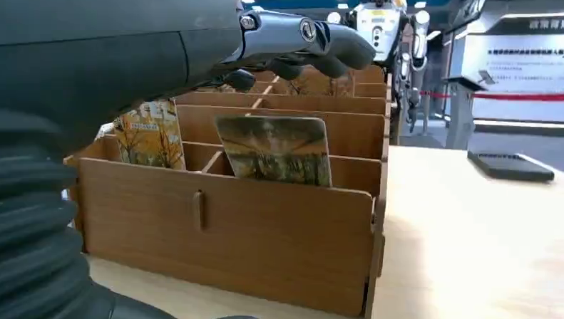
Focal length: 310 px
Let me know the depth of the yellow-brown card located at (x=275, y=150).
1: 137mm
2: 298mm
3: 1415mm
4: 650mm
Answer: 1: 137mm
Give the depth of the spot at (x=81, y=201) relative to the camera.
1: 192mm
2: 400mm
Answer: 1: 192mm
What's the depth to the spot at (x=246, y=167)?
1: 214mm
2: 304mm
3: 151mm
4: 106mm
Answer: 3: 151mm
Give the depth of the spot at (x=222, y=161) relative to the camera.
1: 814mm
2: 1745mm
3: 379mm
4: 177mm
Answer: 4: 177mm
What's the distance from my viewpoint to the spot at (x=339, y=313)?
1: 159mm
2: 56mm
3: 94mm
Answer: 1: 159mm
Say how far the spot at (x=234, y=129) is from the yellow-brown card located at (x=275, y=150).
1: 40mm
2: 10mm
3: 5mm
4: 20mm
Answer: 4: 20mm
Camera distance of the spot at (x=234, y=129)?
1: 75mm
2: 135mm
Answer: 2: 135mm
